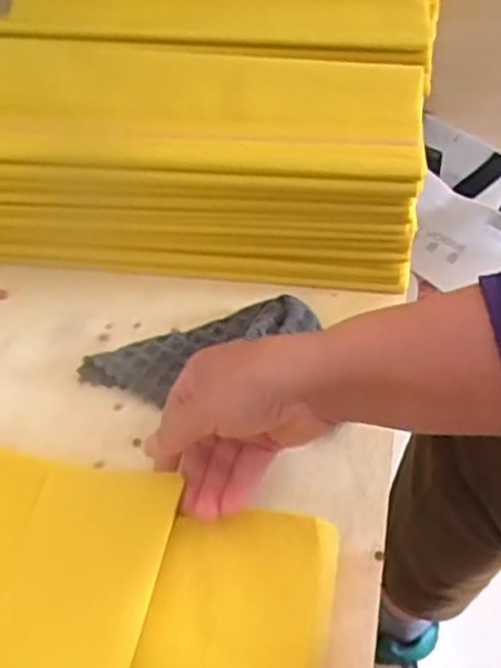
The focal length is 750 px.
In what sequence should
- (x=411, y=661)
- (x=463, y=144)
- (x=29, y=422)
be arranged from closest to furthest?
1. (x=29, y=422)
2. (x=411, y=661)
3. (x=463, y=144)

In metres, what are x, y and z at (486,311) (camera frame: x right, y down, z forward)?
(0.110, -0.010, 0.350)

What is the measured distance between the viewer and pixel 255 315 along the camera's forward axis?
21.29 inches

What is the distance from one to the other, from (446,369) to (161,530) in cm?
18.2

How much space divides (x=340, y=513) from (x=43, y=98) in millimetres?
386

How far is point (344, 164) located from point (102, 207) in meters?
0.182

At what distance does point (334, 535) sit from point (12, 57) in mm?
446

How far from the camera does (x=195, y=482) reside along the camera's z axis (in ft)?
1.416

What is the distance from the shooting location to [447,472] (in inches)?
20.81

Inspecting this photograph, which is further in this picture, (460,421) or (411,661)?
(411,661)

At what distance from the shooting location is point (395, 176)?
49.6cm

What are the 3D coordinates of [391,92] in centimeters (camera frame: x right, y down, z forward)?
(10.5, -18.0, 55.4)

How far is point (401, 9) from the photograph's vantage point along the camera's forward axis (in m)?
0.622

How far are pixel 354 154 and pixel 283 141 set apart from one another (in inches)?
2.12

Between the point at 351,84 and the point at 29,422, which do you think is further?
the point at 351,84

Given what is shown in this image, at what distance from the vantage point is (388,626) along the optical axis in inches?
28.36

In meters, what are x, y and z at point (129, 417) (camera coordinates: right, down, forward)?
(-0.081, 0.056, 0.499)

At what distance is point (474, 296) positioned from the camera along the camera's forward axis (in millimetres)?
358

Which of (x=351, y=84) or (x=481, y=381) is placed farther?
(x=351, y=84)

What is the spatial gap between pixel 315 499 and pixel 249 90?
30.0 cm

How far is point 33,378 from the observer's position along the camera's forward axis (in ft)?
1.739

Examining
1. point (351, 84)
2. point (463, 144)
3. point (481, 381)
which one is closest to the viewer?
point (481, 381)

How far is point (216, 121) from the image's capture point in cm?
54.9
